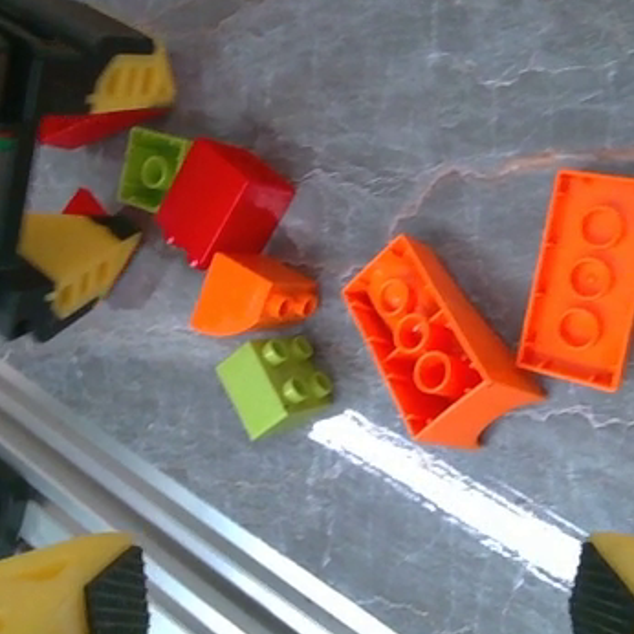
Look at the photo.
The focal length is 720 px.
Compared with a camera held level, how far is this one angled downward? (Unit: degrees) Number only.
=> 57
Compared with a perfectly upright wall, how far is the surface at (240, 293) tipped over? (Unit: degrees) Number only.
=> 89
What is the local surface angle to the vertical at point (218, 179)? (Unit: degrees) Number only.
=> 89
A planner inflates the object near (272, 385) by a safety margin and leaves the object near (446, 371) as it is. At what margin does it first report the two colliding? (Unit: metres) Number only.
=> 0.027
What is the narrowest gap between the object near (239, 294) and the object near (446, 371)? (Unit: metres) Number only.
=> 0.018
